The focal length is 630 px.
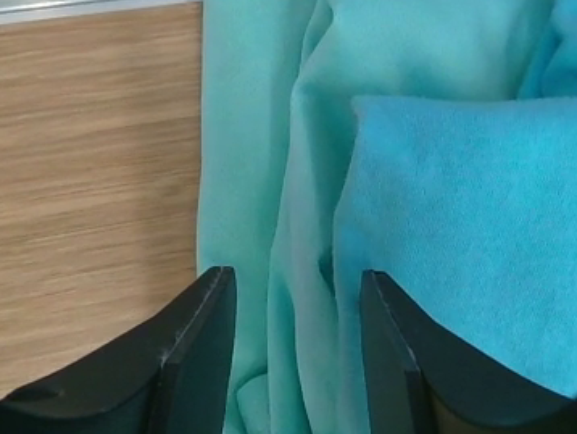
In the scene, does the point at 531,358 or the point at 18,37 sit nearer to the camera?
the point at 531,358

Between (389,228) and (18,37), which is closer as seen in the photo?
(389,228)

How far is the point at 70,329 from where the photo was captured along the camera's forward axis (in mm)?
193

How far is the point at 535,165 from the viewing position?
13.9cm

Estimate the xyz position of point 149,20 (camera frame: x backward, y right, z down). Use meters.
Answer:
(-0.197, -0.044, -0.062)

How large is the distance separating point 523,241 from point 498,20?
71 mm

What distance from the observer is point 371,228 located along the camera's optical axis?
0.140m

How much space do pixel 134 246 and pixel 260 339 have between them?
49 millimetres

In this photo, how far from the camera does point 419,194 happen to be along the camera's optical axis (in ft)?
0.452

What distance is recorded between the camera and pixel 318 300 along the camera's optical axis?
165mm

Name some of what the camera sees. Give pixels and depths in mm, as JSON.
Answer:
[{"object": "bright turquoise-blue t-shirt", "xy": [561, 241], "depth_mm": 141}, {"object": "mint-teal t-shirt", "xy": [271, 95], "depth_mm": 185}]

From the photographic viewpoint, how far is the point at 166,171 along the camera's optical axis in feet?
0.647

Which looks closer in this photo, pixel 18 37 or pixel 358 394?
pixel 358 394

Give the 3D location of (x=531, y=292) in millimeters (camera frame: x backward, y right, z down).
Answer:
(-142, 55, 17)

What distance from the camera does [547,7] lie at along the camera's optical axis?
0.595 ft

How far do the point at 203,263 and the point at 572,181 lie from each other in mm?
105

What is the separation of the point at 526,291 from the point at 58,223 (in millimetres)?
134

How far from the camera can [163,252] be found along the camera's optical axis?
0.197 meters
